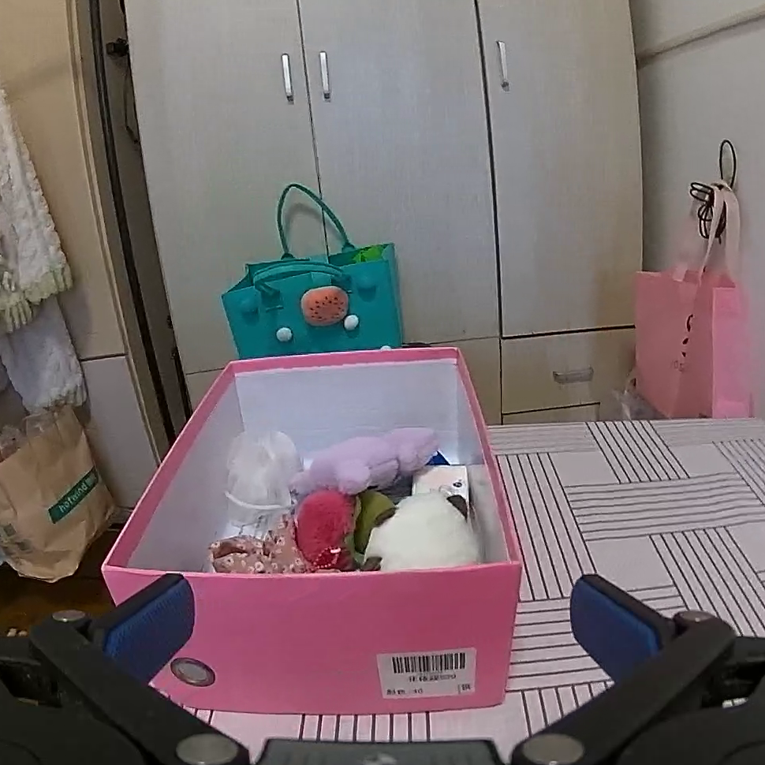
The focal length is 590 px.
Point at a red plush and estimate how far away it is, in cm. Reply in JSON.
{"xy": [326, 515], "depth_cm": 38.8}
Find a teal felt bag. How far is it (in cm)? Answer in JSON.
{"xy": [270, 323], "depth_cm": 100.7}
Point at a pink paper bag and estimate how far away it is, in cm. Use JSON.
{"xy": [690, 309], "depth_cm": 89.5}
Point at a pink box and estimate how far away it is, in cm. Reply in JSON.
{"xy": [287, 643], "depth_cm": 27.4}
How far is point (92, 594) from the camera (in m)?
1.356
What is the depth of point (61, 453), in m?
1.196
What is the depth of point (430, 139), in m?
1.049
